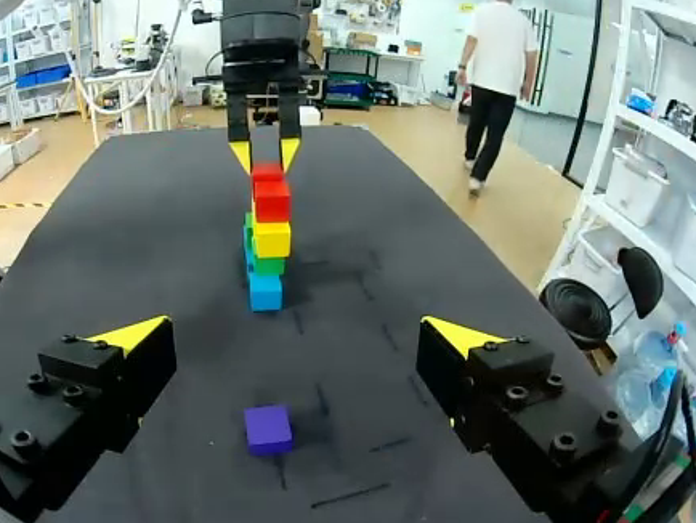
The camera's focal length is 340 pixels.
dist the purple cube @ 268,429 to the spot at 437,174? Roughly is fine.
257 cm

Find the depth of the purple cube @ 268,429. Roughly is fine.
21 cm

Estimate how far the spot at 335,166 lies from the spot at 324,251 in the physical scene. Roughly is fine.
27 cm

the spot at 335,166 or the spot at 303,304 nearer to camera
The spot at 303,304

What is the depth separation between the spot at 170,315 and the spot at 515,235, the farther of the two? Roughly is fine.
167 cm

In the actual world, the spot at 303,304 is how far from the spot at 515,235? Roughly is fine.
198 cm

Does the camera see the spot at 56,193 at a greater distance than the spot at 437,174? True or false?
False

